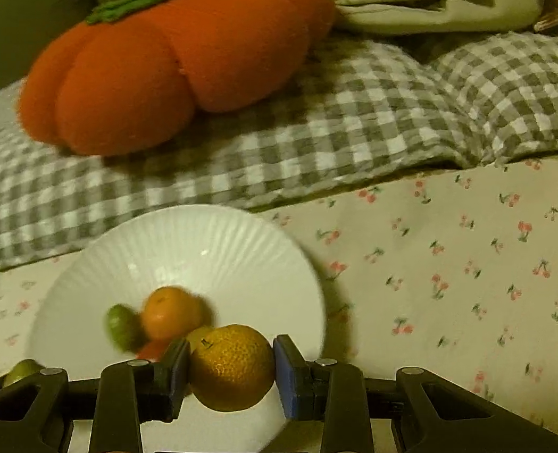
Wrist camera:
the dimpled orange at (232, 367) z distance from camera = 122 mm.
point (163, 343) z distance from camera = 237 mm.
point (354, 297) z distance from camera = 270 mm.
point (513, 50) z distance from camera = 354 mm.
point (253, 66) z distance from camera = 302 mm.
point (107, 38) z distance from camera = 311 mm.
